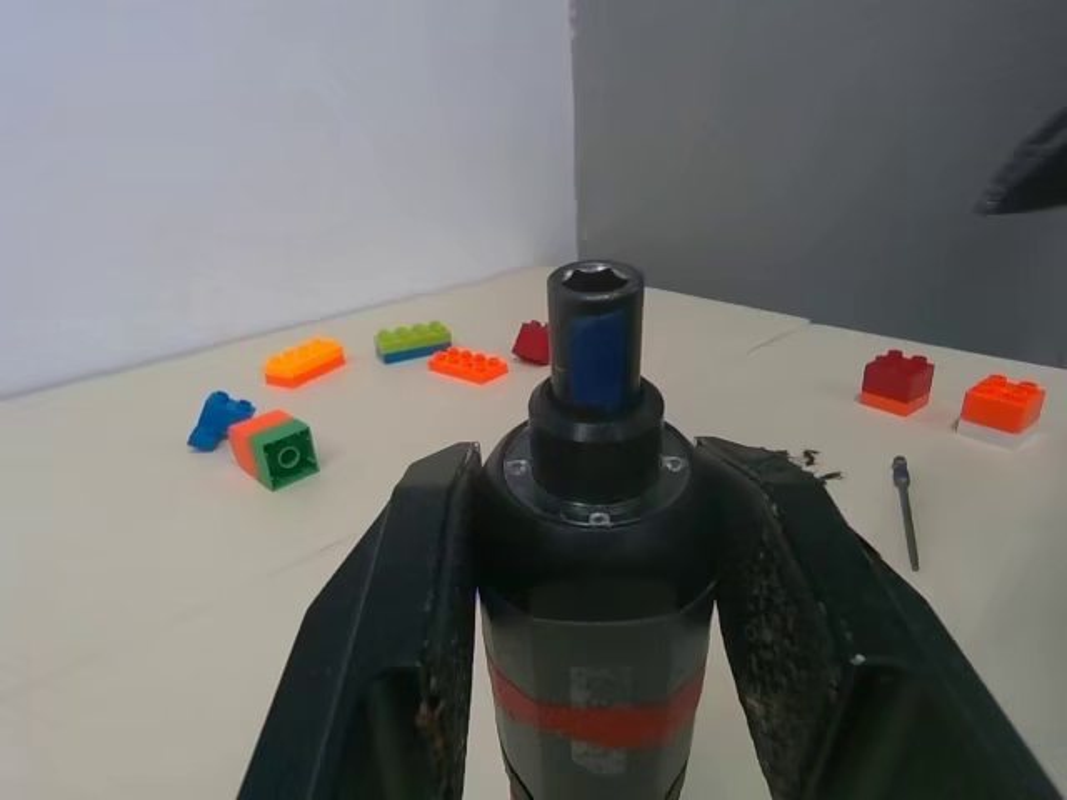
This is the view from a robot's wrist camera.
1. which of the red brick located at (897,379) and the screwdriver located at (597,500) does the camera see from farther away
The red brick
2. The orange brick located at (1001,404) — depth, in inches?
About 14.7 in
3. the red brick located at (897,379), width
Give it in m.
About 0.041 m
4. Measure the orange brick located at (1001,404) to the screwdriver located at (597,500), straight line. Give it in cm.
About 39.3 cm
